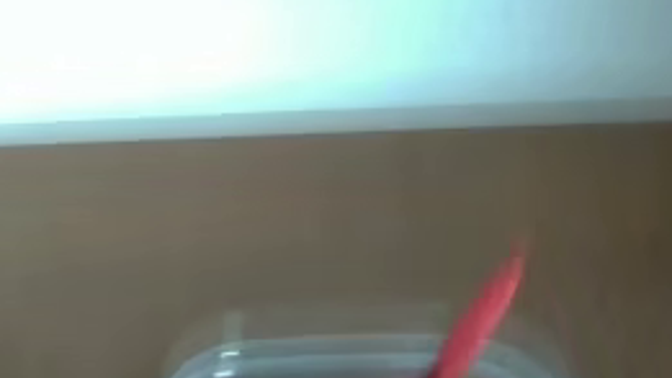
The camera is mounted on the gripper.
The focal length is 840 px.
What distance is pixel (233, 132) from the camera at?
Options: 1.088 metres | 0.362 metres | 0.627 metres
0.627 metres
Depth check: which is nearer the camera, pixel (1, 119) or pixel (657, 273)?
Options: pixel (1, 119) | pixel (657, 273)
pixel (657, 273)
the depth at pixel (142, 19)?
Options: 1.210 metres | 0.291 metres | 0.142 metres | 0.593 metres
0.593 metres
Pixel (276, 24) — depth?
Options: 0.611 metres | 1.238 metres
0.611 metres
